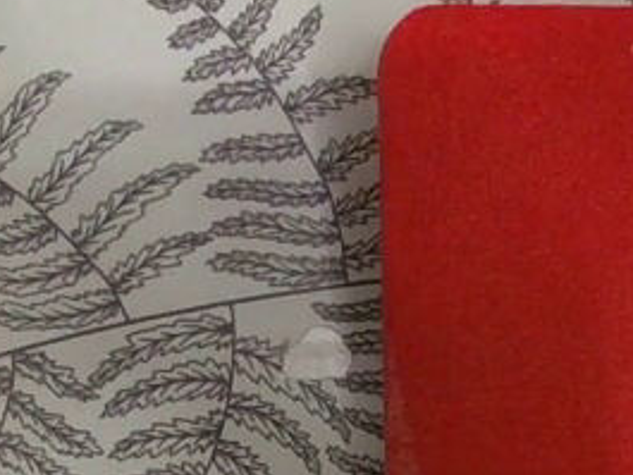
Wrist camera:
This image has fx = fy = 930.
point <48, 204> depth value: 10.1 centimeters
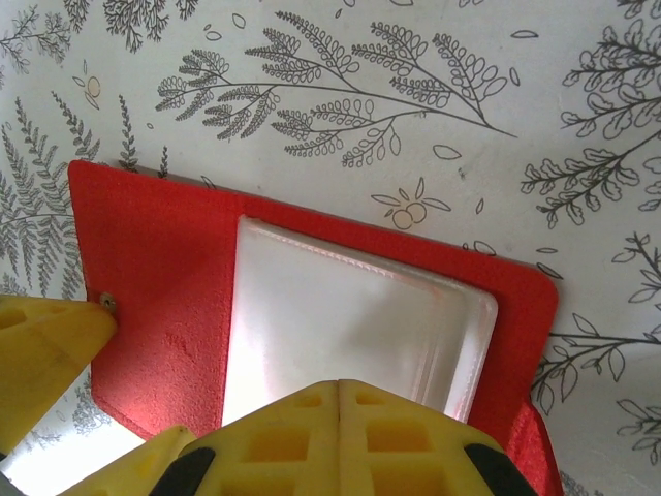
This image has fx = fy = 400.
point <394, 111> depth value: 9.6 centimeters
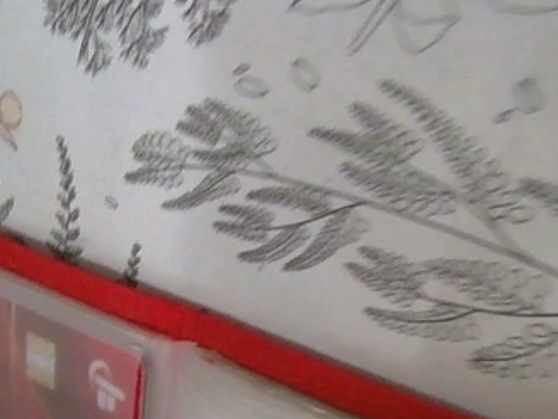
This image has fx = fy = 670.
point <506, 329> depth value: 9.6 centimeters
